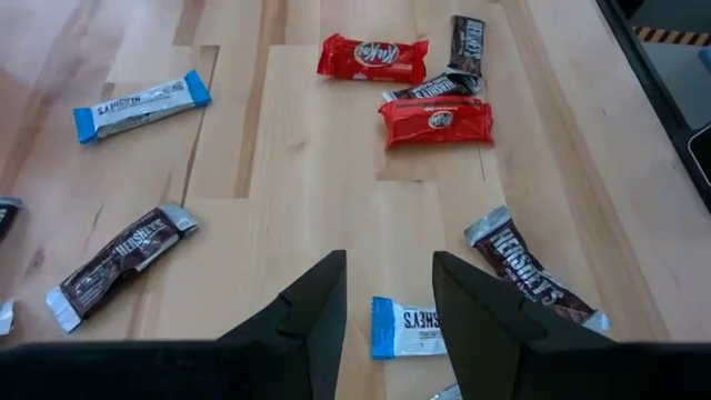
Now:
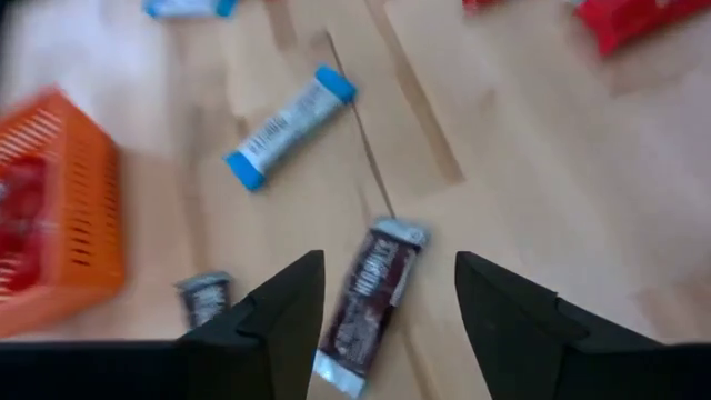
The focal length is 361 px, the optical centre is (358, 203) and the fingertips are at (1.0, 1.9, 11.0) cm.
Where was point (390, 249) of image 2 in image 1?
[159, 227]
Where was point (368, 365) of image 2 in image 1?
[92, 308]
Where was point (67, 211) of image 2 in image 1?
out of view
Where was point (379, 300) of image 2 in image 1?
[126, 261]
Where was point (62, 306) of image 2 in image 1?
out of view
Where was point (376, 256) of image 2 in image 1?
[146, 229]
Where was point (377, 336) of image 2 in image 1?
[108, 288]
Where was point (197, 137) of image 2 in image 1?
[65, 83]
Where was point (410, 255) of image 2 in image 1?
[172, 237]
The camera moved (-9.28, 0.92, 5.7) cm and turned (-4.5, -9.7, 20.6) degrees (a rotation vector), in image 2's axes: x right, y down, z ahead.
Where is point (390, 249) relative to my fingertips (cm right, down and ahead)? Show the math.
Same point in image 1: (159, 227)
Lens distortion: small
Without the rotation = (159, 227) rotated by (4.5, 9.7, -20.6) degrees = (247, 251)
Disparity in x = 247 - 390 = -143 px
Pixels from centre = 247 - 358 = -111 px
Depth = (focal length * move right - pixels from centre * move ahead) / disparity = (361 * (-9.28) - (-111) * 5.7) / (-143) = (-3350.08 - (-632.7)) / (-143) = -2717.38 / (-143) = 19.0 cm
Right of the camera = (x - centre x) * depth / focal length = (390 - 358) * 19.0 / 361 = 1.7 cm
Down from the camera = (y - centre y) * depth / focal length = (249 - 203) * 19.0 / 361 = 2.4 cm
From the fingertips = (right, down, depth) - fingertips = (1.7, 2.4, 19.0) - (1.0, 1.9, 11.0) = (0.7, 0.5, 8.0) cm
Would the fingertips close on that exact spot? no
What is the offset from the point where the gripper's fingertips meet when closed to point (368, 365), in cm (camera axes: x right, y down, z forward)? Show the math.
Same point in image 1: (92, 308)
Lens distortion: small
Without the rotation = (92, 308) rotated by (4.5, 9.7, -20.6) degrees = (222, 337)
Disparity in x = 222 - 368 = -146 px
Pixels from centre = 222 - 358 = -136 px
Depth = (focal length * move right - pixels from centre * move ahead) / disparity = (361 * (-9.28) - (-136) * 5.7) / (-146) = (-3350.08 - (-775.2)) / (-146) = -2574.88 / (-146) = 17.6 cm
Right of the camera = (x - centre x) * depth / focal length = (368 - 358) * 17.6 / 361 = 0.5 cm
Down from the camera = (y - centre y) * depth / focal length = (365 - 203) * 17.6 / 361 = 7.9 cm
From the fingertips = (right, down, depth) - fingertips = (0.5, 7.9, 17.6) - (1.0, 1.9, 11.0) = (-0.5, 6.0, 6.6) cm
Would the fingertips close on that exact spot? no
